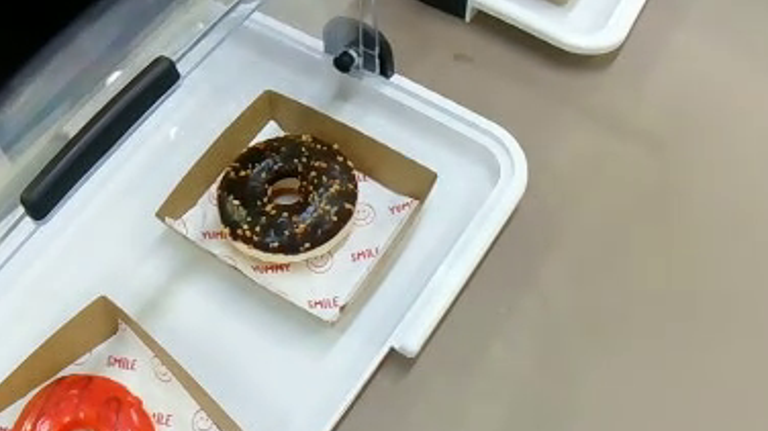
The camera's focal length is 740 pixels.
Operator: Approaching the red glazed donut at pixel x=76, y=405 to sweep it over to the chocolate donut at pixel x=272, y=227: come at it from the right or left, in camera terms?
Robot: Left.
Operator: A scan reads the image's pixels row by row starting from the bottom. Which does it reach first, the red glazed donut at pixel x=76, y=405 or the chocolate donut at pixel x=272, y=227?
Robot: The red glazed donut.
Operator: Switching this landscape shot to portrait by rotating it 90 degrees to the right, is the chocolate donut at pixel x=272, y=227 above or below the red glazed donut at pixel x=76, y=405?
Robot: Below.
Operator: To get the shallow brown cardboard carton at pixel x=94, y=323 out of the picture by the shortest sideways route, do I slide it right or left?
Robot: Left.
